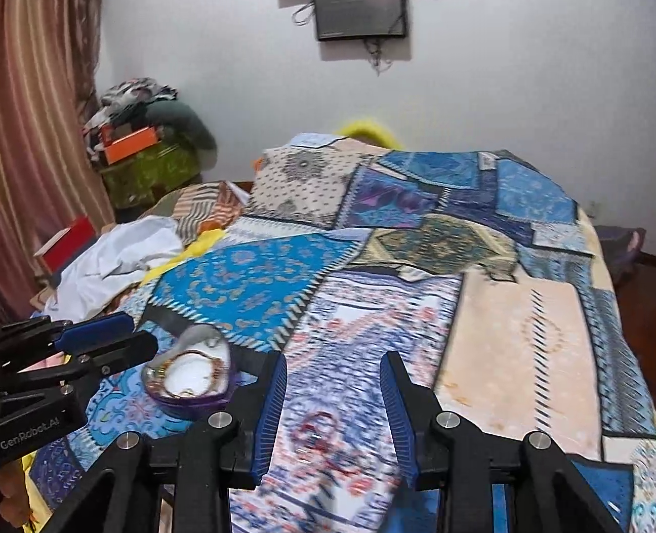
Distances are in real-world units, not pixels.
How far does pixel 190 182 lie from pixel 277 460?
1.84 m

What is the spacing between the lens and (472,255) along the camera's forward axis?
0.44 m

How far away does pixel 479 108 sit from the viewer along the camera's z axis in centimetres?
115.8

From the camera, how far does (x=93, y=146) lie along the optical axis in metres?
1.32

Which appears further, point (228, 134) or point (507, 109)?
point (228, 134)

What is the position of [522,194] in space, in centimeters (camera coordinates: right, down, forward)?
(43.5, -16.9, 59.4)

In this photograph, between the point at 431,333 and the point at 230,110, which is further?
the point at 230,110

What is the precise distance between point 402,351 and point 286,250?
0.915 feet

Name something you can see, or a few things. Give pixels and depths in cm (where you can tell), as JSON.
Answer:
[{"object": "patchwork bedspread", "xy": [506, 334], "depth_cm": 27.2}, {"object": "purple heart-shaped jewelry box", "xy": [193, 375], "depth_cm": 26.8}, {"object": "screen", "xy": [360, 8]}]

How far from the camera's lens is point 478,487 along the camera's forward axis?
4.9cm

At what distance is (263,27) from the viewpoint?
118.3cm

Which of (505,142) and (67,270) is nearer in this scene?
(67,270)

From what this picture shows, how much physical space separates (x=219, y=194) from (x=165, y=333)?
2.733ft

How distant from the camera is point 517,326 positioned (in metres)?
0.28

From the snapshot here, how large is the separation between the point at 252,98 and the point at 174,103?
1.411 ft

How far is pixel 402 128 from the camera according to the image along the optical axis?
1342mm

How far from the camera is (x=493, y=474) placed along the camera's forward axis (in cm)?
5.8

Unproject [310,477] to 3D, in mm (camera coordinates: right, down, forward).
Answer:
(-12, 138, 172)
